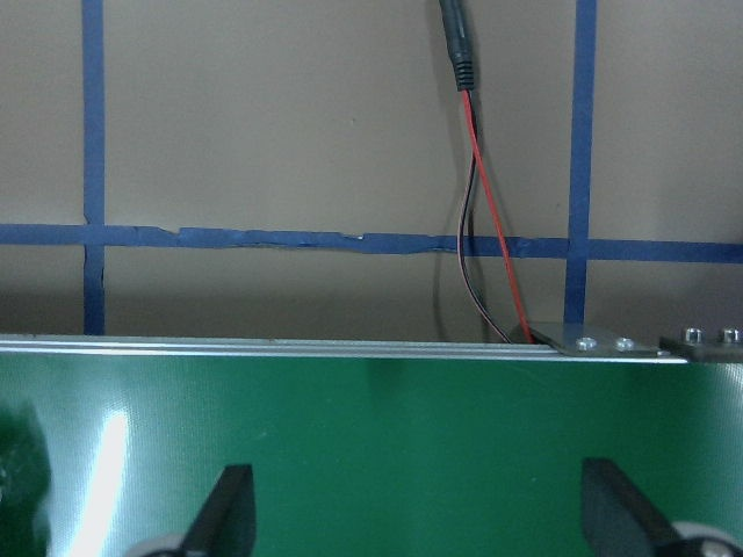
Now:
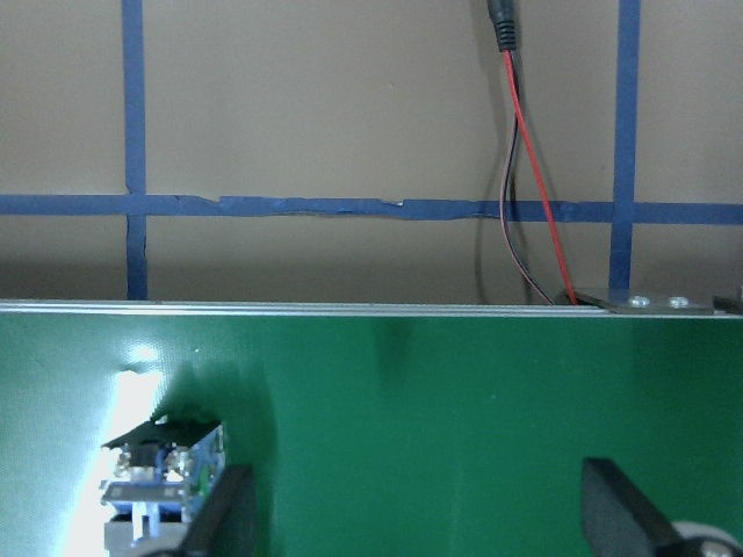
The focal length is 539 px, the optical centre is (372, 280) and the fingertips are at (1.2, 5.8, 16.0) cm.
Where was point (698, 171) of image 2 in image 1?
[652, 209]
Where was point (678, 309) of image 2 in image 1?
[623, 351]
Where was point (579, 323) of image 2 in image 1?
[538, 365]
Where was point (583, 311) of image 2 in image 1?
[539, 352]
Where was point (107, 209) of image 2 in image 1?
[64, 239]
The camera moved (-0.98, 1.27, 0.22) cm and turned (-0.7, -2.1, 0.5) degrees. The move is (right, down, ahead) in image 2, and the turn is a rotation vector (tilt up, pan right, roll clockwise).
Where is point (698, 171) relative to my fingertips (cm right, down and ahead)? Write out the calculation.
Match in image 1: (652, 209)
Lens distortion: small
Without the rotation = (652, 209) rotated by (0.7, 2.1, -0.5) degrees = (677, 198)
Disparity in y = 198 - 171 = 27 px
Pixels from centre = 198 - 280 = -82 px
Depth = (focal length * move down - pixels from centre * move ahead) / disparity = (539 * 1.27 - (-82) * 0.22) / 27 = (684.53 - (-18.04)) / 27 = 702.57 / 27 = 26.0 cm
Right of the camera = (x - centre x) * depth / focal length = (698 - 372) * 26.0 / 539 = 15.7 cm
Down from the camera = (y - centre y) * depth / focal length = (171 - 280) * 26.0 / 539 = -5.3 cm
From the fingertips = (right, down, depth) - fingertips = (15.7, -5.3, 26.0) - (1.2, 5.8, 16.0) = (14.5, -11.1, 10.0) cm
If I closed now, would that point be between the fingertips? no
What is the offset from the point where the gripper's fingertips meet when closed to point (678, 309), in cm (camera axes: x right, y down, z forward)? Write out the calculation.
Match in image 1: (623, 351)
Lens distortion: small
Without the rotation = (623, 351) rotated by (0.7, 2.1, -0.5) degrees = (648, 343)
Disparity in y = 343 - 309 = 34 px
Pixels from centre = 343 - 280 = 63 px
Depth = (focal length * move down - pixels from centre * move ahead) / disparity = (539 * 1.27 - 63 * 0.22) / 34 = (684.53 - 13.86) / 34 = 670.67 / 34 = 19.7 cm
Right of the camera = (x - centre x) * depth / focal length = (678 - 372) * 19.7 / 539 = 11.2 cm
Down from the camera = (y - centre y) * depth / focal length = (309 - 280) * 19.7 / 539 = 1.1 cm
From the fingertips = (right, down, depth) - fingertips = (11.2, 1.1, 19.7) - (1.2, 5.8, 16.0) = (10.0, -4.7, 3.7) cm
If I closed now, would that point be between the fingertips? no
